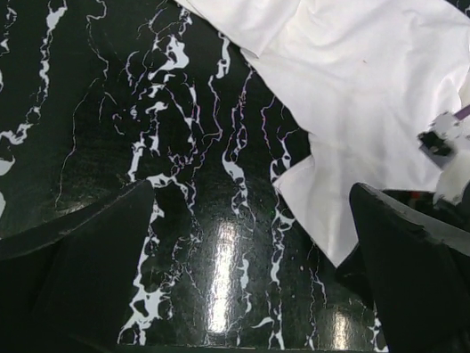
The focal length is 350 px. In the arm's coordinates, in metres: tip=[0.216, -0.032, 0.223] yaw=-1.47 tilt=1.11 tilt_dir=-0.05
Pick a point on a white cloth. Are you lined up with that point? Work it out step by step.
White cloth: pixel (364, 53)
Going straight down, the gripper lands at: (191, 211)
Gap right in the image ≈ 0.214 m
Gap up in the image ≈ 0.208 m
Image right, in the arm's axes = (cos(yaw), sin(yaw)) = (cos(-1.47), sin(-1.47)) = (0.101, -0.995)
Image up, in the arm's axes = (-sin(yaw), cos(yaw)) = (0.995, 0.101)
Move = gap right × image right + gap up × image up = 0.214 × (0.101, -0.995) + 0.208 × (0.995, 0.101) = (0.229, -0.192) m
Goal = tip + move = (0.216, -0.032) + (0.229, -0.192) = (0.445, -0.224) m
Length of the move = √(0.229² + (-0.192)²) = 0.299 m
Lined up (within 0.02 m)? 0.299 ≥ 0.02, so no
